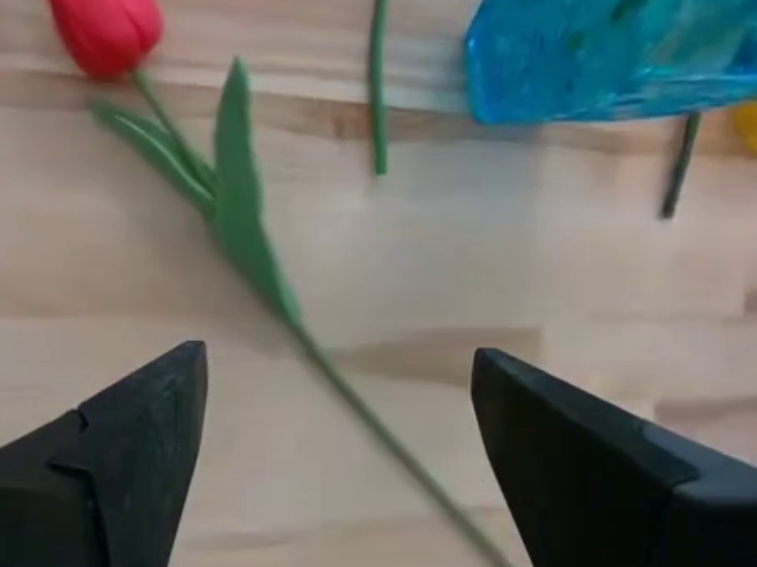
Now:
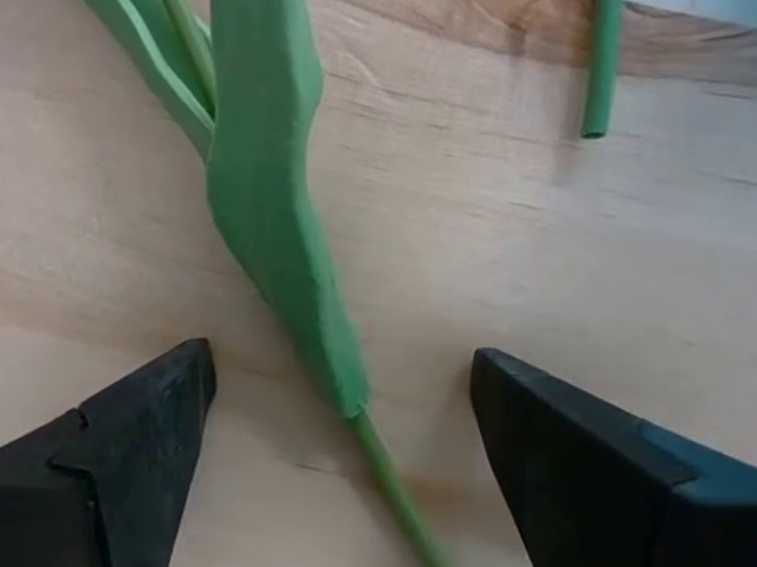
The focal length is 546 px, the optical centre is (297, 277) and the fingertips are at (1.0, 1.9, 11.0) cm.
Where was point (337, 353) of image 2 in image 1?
[287, 298]
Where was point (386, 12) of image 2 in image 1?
[275, 126]
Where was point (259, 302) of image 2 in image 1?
[241, 282]
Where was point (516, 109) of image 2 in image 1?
[345, 164]
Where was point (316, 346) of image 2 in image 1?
[276, 298]
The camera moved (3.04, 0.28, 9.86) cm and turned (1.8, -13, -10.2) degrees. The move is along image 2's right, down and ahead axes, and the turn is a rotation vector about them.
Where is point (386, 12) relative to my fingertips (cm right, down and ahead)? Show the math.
Match in image 1: (275, 126)
Lens distortion: small
With the camera's turn undone = (275, 126) rotated by (-1.8, 13, 10.2) degrees = (425, 151)
Parallax in y = 151 - 12 = 139 px
Pixels from centre = 151 - 277 = -126 px
Depth = (focal length * move down - pixels from centre * move ahead) / parallax = (546 * 0.28 - (-126) * 9.86) / 139 = (152.88 - (-1242.36)) / 139 = 1395.24 / 139 = 10.0 cm
Right of the camera = (x - centre x) * depth / focal length = (386 - 297) * 10.0 / 546 = 1.6 cm
Down from the camera = (y - centre y) * depth / focal length = (12 - 277) * 10.0 / 546 = -4.9 cm
Offset = (right, down, depth) - fingertips = (1.6, -4.9, 10.0) - (1.0, 1.9, 11.0) = (0.6, -6.8, -1.0) cm
If I closed now, would that point be between the fingertips? no
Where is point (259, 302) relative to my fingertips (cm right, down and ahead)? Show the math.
Match in image 1: (241, 282)
Lens distortion: small
With the camera's turn undone = (241, 282) rotated by (-1.8, 13, 10.2) degrees = (363, 300)
Parallax in x = 363 - 259 = 104 px
Pixels from centre = 363 - 297 = 66 px
Depth = (focal length * move right - pixels from centre * move ahead) / parallax = (546 * 3.04 - 66 * 9.86) / 104 = (1659.84 - 650.76) / 104 = 1009.08 / 104 = 9.7 cm
Right of the camera = (x - centre x) * depth / focal length = (259 - 297) * 9.7 / 546 = -0.7 cm
Down from the camera = (y - centre y) * depth / focal length = (302 - 277) * 9.7 / 546 = 0.4 cm
Offset = (right, down, depth) - fingertips = (-0.7, 0.4, 9.7) - (1.0, 1.9, 11.0) = (-1.7, -1.5, -1.3) cm
If I closed now, would that point be between the fingertips? no
